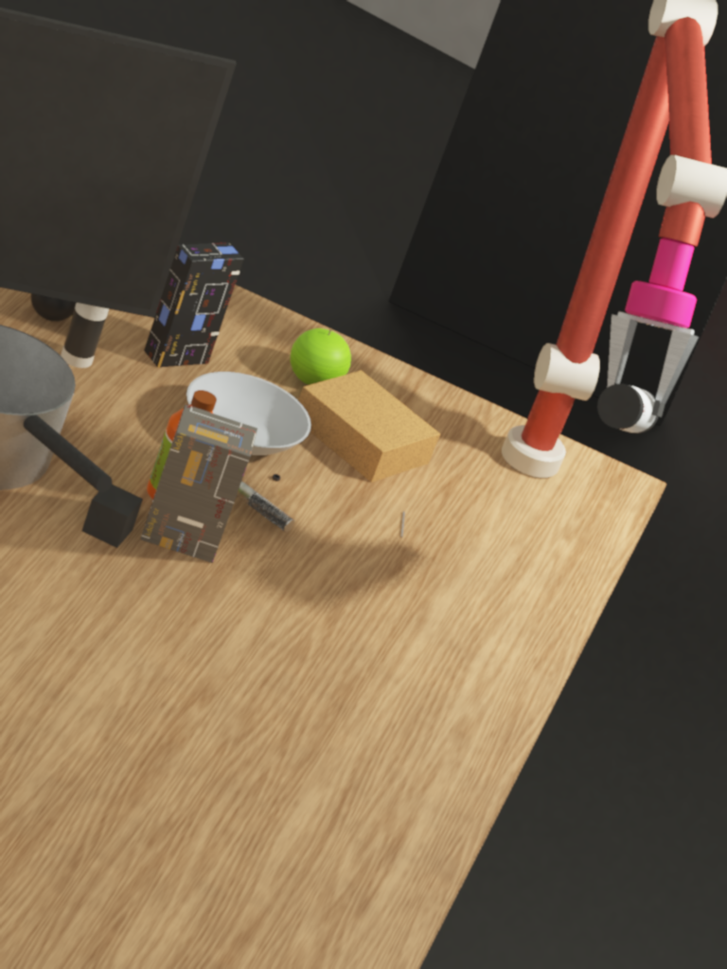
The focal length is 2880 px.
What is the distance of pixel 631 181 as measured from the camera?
148.13 inches

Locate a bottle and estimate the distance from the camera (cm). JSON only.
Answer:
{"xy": [83, 335], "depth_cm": 376.2}

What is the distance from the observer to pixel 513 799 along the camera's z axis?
14.677 ft

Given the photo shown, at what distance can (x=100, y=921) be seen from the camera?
294.4 centimetres

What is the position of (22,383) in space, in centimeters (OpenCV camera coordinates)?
(-42.9, -12.7, 362.7)

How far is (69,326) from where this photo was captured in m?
3.78

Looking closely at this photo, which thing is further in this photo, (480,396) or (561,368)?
(480,396)

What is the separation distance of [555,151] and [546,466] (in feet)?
5.25

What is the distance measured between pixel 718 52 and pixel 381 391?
159.9 cm

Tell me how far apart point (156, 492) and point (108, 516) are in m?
0.07

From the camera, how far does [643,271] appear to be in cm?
544.1

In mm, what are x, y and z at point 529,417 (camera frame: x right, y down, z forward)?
(225, -91, 3911)

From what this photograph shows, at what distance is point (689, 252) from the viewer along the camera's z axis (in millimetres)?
3550

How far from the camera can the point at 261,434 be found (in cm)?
378.8

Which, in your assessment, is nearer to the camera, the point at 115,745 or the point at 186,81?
the point at 115,745

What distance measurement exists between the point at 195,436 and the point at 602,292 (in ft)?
2.20

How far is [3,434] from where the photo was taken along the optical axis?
3454mm

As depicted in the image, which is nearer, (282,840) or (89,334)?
(282,840)
